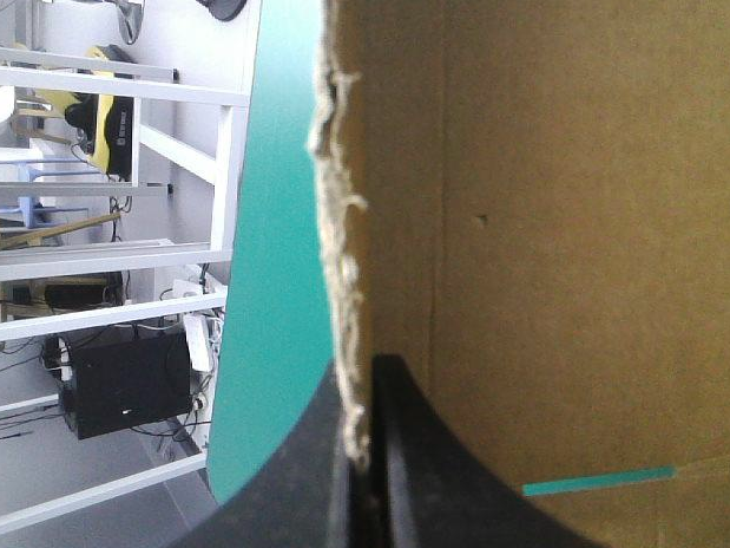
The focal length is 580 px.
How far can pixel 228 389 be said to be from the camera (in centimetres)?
66.7

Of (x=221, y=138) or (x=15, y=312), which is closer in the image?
(x=221, y=138)

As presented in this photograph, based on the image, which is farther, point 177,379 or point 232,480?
point 177,379

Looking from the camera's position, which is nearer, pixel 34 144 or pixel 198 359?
pixel 198 359

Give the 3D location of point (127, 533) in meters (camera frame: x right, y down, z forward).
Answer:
(-1.188, 1.296, 3.014)

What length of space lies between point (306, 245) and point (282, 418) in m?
0.179

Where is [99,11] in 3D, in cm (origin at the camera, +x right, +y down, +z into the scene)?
(-172.6, -171.1, 374.3)

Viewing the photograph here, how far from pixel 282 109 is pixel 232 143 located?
183.2 cm

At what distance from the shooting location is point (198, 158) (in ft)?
8.705

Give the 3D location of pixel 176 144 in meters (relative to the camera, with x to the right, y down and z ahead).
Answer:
(-0.935, -0.642, 2.869)

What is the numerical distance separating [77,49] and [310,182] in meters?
4.469

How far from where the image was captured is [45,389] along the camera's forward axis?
304.2 centimetres

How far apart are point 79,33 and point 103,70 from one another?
1247mm

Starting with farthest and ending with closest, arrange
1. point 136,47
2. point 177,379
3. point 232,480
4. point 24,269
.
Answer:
1. point 136,47
2. point 177,379
3. point 24,269
4. point 232,480

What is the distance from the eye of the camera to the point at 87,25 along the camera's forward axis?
154.81 inches

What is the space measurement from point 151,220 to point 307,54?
3.268 meters

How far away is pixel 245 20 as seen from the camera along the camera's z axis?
7.803 feet

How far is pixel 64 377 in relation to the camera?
243.6 cm

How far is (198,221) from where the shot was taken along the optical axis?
2919 millimetres

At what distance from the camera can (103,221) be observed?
3.629 metres

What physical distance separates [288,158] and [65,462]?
9.465ft

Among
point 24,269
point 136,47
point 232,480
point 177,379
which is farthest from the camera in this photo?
point 136,47

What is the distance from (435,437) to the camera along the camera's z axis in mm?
86
